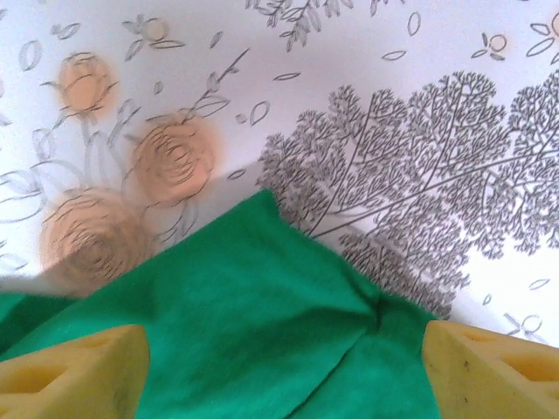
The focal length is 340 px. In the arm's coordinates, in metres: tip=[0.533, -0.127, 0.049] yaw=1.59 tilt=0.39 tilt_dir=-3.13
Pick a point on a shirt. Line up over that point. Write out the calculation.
Shirt: at (244, 297)
Where the gripper would land: (285, 317)
Offset right in the image ≈ -0.013 m
Offset up in the image ≈ 0.007 m
Image right, in the arm's axes = (cos(yaw), sin(yaw)) = (cos(1.59), sin(1.59)) = (-0.019, 1.000)
Image up, in the arm's axes = (-sin(yaw), cos(yaw)) = (-1.000, -0.019)
Move = offset right * image right + offset up * image up = -0.013 * (-0.019, 1.000) + 0.007 * (-1.000, -0.019) = (-0.007, -0.013) m
Goal = tip + move = (0.533, -0.127) + (-0.007, -0.013) = (0.526, -0.140) m
Distance to move = sqrt((-0.007)^2 + (-0.013)^2) = 0.015 m
Lined up to begin with (within 0.02 m)? 0.015 < 0.02, so yes
